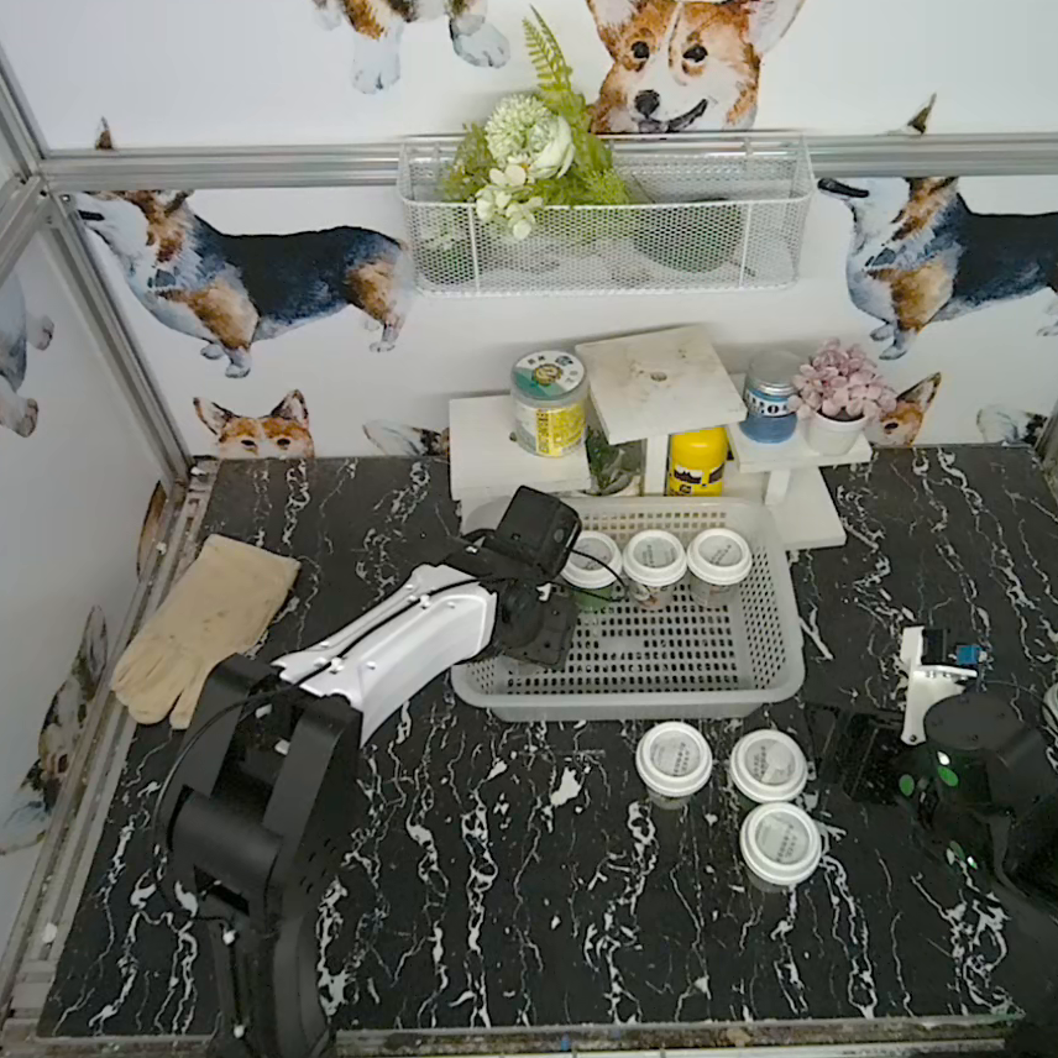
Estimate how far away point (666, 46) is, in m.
0.885
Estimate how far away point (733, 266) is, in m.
0.924
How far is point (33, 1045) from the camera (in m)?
0.809
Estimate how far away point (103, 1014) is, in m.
0.808
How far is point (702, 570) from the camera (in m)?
1.017
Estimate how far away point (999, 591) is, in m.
1.100
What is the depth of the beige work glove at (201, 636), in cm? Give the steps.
Endpoints: (134, 722), (268, 549)
Real span ≈ 24.7 cm
Span in pixels = √((268 − 134)² + (722 − 549)²) = 219 px
Focal length ≈ 920 px
Depth = focal length × real span / span in pixels = 920 × 24.7 / 219 = 103.8 cm
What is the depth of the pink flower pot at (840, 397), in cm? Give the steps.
Endpoints: (806, 426), (875, 368)
Real span ≈ 9.0 cm
Span in pixels = √((875 − 806)² + (426 − 368)²) = 90 px
Depth = focal length × real span / span in pixels = 920 × 9.0 / 90 = 92.0 cm
